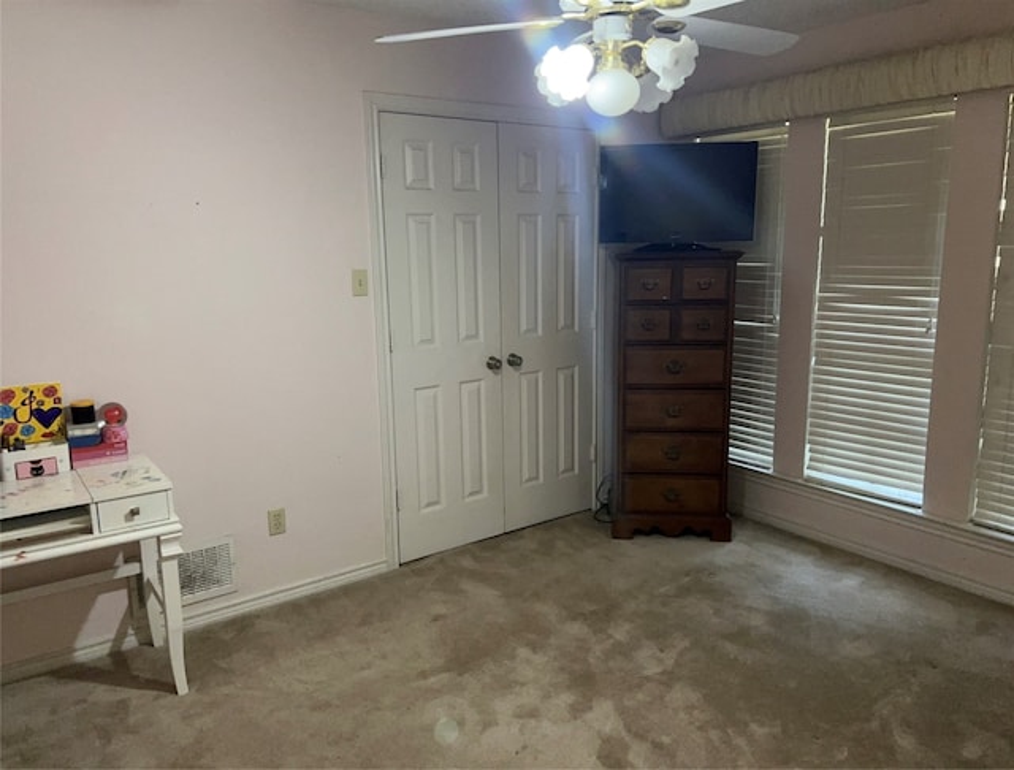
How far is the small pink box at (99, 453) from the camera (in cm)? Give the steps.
Edges: (71, 459), (128, 447)
Actual size ≈ 18.9 cm
Size in the image = √((128 − 71)² + (459 − 447)²) = 58 px
Focal length ≈ 760 px
Depth = focal length × actual size / size in the image = 760 × 18.9 / 58 = 247.7 cm
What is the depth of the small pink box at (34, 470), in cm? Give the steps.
Edges: (14, 471), (58, 465)
Actual size ≈ 13.6 cm
Size in the image = √((58 − 14)² + (471 − 465)²) = 44 px
Depth = focal length × actual size / size in the image = 760 × 13.6 / 44 = 234.9 cm
